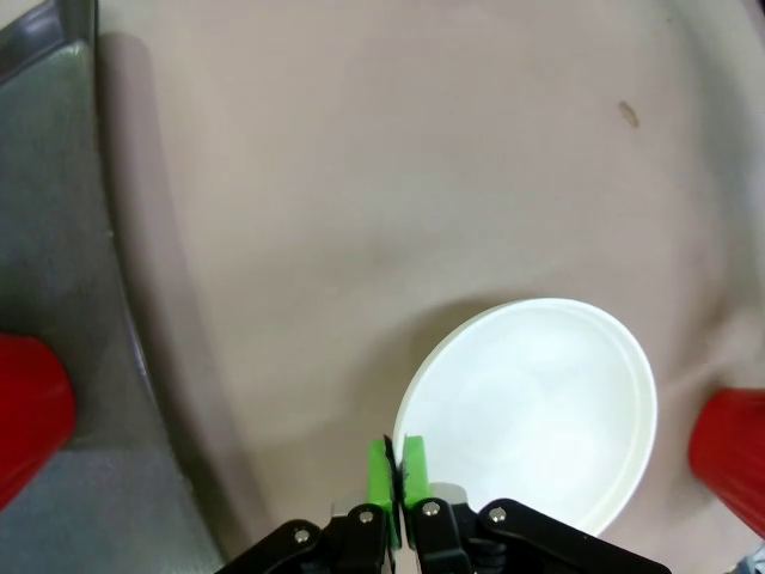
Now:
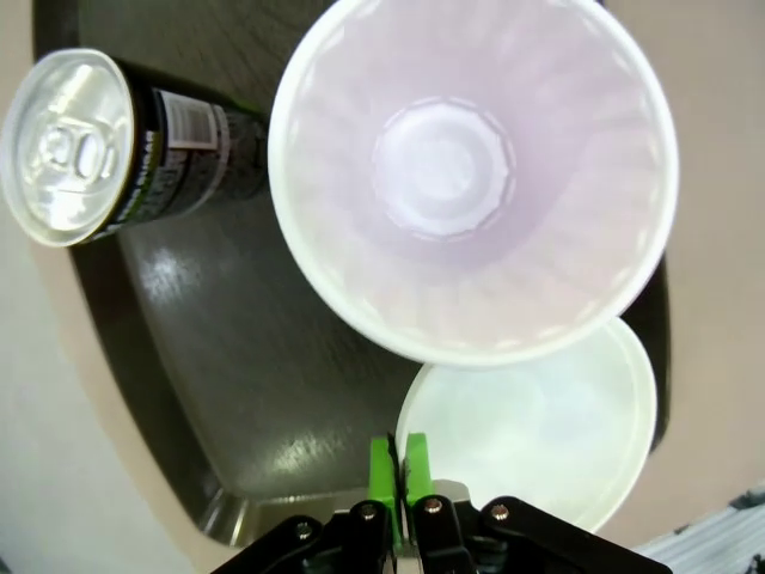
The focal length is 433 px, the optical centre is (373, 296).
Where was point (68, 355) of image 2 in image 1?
out of view
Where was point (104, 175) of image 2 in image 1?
out of view
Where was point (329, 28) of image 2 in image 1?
out of view
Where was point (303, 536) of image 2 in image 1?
on the gripper
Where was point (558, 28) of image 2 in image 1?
out of view
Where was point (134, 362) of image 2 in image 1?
out of view
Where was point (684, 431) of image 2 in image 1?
out of view
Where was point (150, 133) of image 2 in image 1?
moved
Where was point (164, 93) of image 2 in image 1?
out of view
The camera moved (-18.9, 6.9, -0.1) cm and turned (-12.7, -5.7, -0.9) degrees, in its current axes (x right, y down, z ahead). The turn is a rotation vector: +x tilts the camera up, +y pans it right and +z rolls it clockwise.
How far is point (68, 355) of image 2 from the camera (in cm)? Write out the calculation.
Same point in image 1: out of view, so can't triangulate
Estimated depth ≈ 22.1 cm
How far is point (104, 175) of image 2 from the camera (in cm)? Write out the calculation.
Same point in image 1: out of view, so can't triangulate
Estimated depth ≈ 9.2 cm
